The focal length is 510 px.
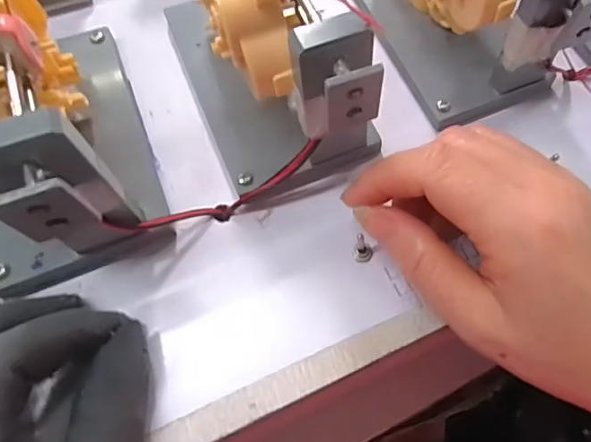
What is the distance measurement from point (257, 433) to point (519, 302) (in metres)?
0.156

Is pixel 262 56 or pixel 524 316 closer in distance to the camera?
pixel 524 316

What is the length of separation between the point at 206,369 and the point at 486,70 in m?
0.187

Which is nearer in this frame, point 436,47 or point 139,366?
point 139,366

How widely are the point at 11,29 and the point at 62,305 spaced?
9.8 cm

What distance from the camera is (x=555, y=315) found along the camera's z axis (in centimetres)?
16.4

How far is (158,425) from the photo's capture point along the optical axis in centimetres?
20.2

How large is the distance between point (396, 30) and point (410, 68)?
0.026 meters

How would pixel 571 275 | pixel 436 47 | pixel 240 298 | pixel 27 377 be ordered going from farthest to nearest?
1. pixel 436 47
2. pixel 240 298
3. pixel 27 377
4. pixel 571 275

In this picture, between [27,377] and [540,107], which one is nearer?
[27,377]

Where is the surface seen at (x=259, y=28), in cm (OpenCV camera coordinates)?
(-1.2, -7.1, 18.8)

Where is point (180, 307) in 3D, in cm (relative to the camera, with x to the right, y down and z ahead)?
(-4.4, 3.4, 22.1)

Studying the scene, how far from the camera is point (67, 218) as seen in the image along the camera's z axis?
16.9cm

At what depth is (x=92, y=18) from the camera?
0.287 metres

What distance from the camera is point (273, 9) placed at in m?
0.186

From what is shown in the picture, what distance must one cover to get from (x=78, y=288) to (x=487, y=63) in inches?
8.26

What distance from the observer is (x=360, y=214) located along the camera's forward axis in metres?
0.199

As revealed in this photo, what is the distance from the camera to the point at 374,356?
203mm

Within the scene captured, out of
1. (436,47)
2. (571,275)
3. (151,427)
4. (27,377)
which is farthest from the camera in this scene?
(436,47)

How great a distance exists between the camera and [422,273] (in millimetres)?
189

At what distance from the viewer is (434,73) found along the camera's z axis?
24.6 cm

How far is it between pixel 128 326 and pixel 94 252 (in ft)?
0.119

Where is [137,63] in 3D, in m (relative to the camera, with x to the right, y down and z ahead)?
(-0.078, -0.082, 0.274)
